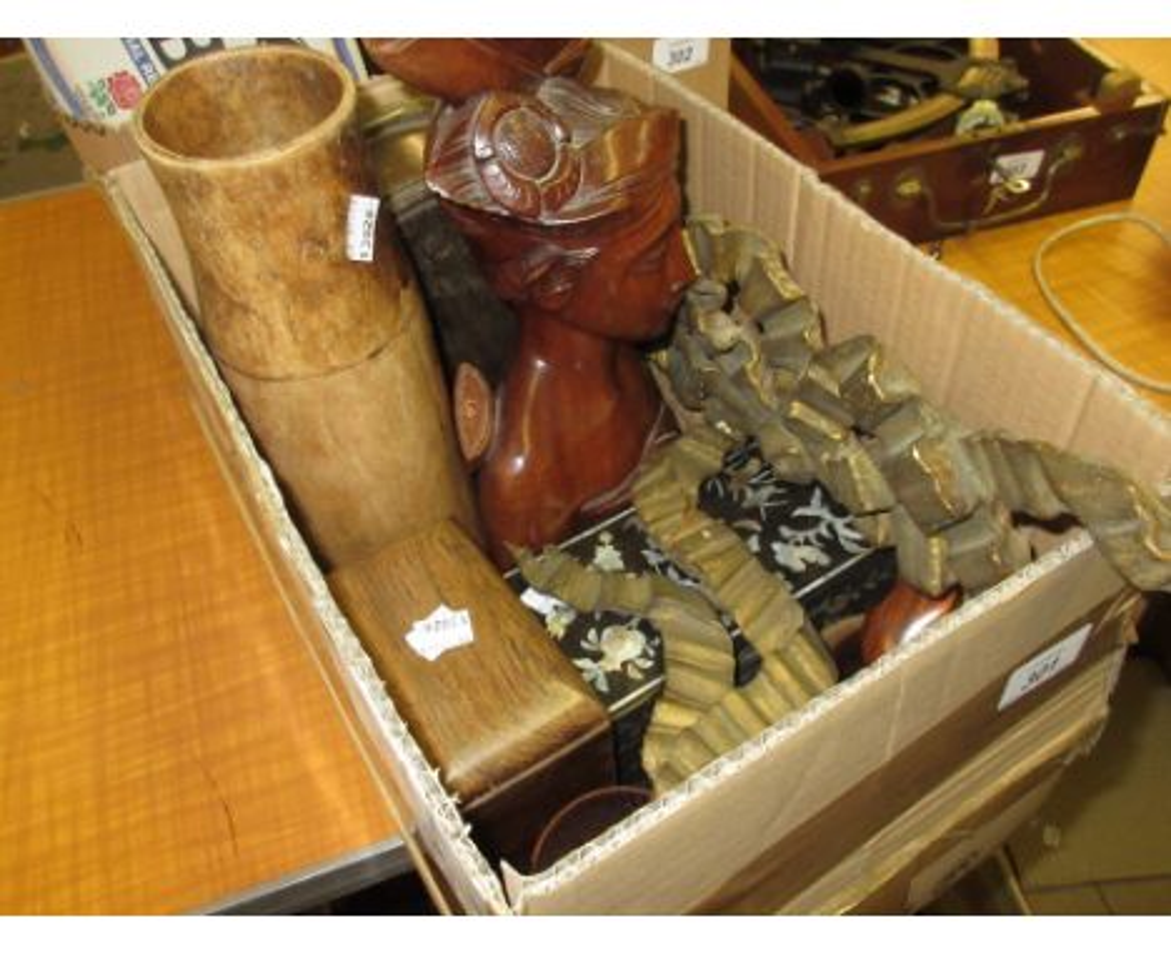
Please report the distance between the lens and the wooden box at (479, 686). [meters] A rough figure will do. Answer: 0.78 m
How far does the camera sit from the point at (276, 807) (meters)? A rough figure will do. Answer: 0.81 m
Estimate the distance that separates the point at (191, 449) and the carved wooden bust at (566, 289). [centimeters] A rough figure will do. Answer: 33 cm
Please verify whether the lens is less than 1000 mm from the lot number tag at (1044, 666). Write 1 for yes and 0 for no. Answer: 1
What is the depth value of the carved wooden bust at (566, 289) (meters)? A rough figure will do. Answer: 0.83 m
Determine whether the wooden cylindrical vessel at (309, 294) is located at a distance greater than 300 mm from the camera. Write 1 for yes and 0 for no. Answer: 1
